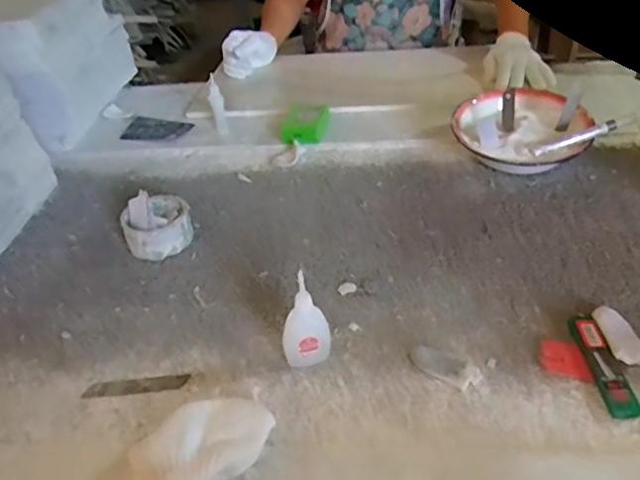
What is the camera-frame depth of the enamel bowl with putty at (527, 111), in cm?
85.6
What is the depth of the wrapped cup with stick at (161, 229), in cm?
73.9
